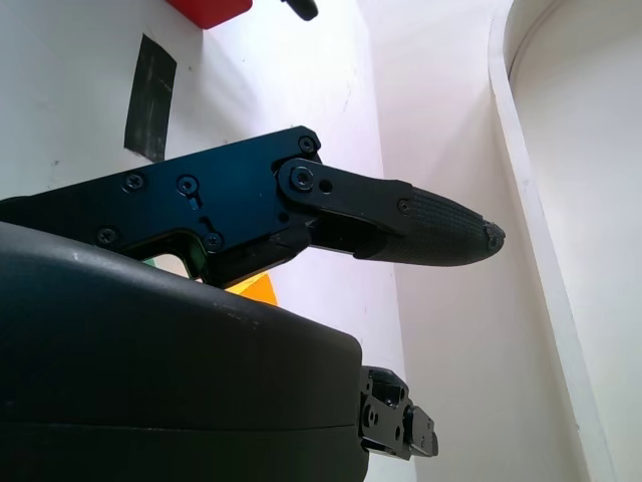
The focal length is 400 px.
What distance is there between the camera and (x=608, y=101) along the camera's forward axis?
29.79 inches

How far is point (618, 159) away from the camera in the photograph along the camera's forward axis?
2.369 ft

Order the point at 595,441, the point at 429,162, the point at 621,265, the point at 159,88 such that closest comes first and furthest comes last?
1. the point at 159,88
2. the point at 595,441
3. the point at 621,265
4. the point at 429,162

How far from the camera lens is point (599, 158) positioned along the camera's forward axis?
0.738 meters

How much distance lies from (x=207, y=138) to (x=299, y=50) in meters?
0.258

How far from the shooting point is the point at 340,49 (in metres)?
0.658

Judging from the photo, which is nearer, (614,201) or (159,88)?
(159,88)

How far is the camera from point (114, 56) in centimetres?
22.2

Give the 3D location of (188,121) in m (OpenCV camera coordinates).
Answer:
(-0.098, -0.084, 0.273)

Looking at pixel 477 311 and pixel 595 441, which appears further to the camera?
pixel 477 311

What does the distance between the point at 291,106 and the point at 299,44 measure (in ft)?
0.350

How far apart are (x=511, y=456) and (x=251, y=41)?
0.698m

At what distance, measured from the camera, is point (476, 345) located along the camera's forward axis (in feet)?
2.241

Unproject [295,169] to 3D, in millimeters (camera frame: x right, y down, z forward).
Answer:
(-8, -17, 90)

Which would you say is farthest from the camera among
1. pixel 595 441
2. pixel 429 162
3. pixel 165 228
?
pixel 429 162

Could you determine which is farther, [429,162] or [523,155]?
[429,162]

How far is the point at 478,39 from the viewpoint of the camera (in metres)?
0.866

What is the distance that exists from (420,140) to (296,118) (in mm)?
464

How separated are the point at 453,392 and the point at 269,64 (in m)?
0.587

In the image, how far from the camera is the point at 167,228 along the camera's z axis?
81mm

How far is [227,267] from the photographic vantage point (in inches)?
3.42

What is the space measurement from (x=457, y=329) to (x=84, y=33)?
66.5cm

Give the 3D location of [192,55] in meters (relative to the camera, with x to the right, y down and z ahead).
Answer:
(-0.101, -0.137, 0.288)
